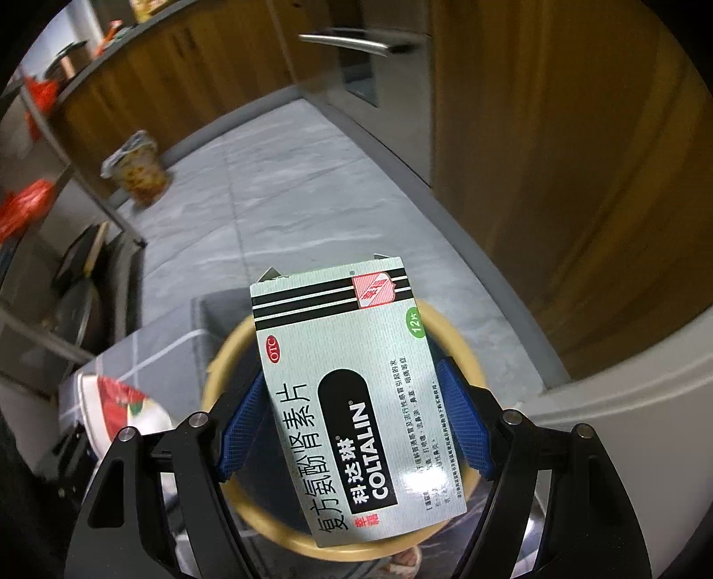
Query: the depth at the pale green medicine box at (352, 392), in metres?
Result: 0.101 m
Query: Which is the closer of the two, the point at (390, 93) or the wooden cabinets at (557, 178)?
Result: The wooden cabinets at (557, 178)
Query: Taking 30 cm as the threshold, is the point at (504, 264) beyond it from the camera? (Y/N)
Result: Y
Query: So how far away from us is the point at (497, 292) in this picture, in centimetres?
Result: 47.1 cm
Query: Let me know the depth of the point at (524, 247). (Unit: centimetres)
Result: 32.9 cm
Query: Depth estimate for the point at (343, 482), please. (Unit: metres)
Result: 0.087 m
